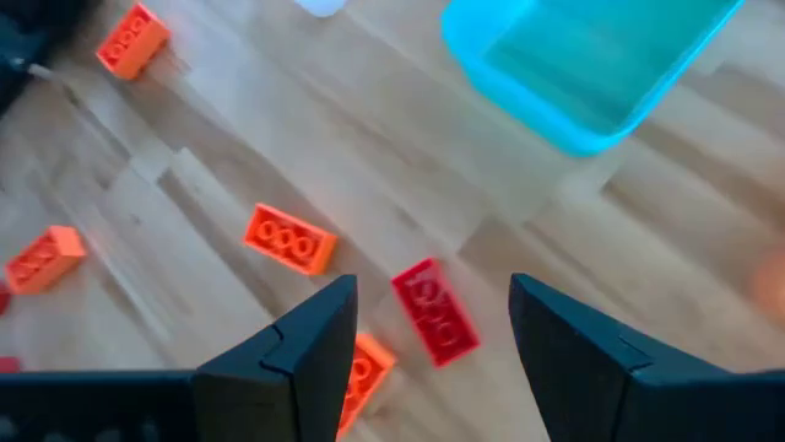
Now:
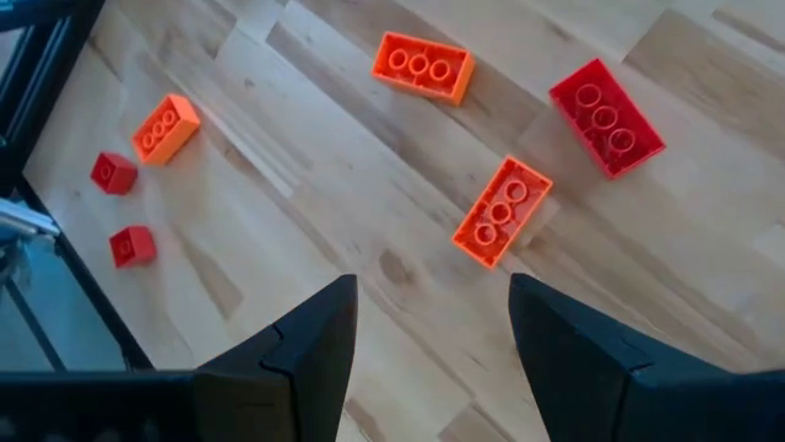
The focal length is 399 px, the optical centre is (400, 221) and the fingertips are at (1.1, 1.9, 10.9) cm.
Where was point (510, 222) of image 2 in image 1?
[357, 395]
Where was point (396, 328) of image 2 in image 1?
out of view
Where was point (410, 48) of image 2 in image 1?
[278, 222]
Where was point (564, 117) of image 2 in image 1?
[402, 305]
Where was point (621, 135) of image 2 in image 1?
[446, 329]
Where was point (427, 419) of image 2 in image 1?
out of view
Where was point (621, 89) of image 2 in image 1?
[448, 287]
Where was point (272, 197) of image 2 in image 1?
[147, 336]
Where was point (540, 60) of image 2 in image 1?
[392, 242]
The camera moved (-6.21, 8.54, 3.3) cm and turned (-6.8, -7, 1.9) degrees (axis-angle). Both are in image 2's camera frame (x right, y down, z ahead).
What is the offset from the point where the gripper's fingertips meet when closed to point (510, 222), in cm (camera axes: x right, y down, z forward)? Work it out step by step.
Match in image 1: (357, 395)
Lens distortion: small
Without the rotation = (357, 395) rotated by (6.8, 7, -1.9) degrees = (411, 341)
Shift in y = 341 - 222 = 119 px
Pixels from centre = 341 - 221 = 120 px
Depth = (focal length * move down - pixels from centre * move ahead) / shift = (399 * 8.54 - 120 * 3.3) / 119 = (3407.46 - 396) / 119 = 3011.46 / 119 = 25.3 cm
Right of the camera = (x - centre x) * depth / focal length = (510 - 400) * 25.3 / 399 = 7.0 cm
Down from the camera = (y - centre y) * depth / focal length = (222 - 221) * 25.3 / 399 = 0.1 cm
Offset = (right, down, depth) - fingertips = (7.0, 0.1, 25.3) - (1.1, 1.9, 10.9) = (5.9, -1.8, 14.4) cm
Between the fingers? no
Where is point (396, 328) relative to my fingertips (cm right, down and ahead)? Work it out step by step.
Match in image 1: out of view, so can't triangulate
Depth: about 29.3 cm
Right of the camera = (x - centre x) * depth / focal length = (396 - 400) * 29.3 / 399 = -0.3 cm
Down from the camera = (y - centre y) * depth / focal length = (328 - 221) * 29.3 / 399 = 7.9 cm
Offset = (right, down, depth) - fingertips = (-0.3, 7.9, 29.3) - (1.1, 1.9, 10.9) = (-1.4, 6.0, 18.4) cm
Between the fingers? no
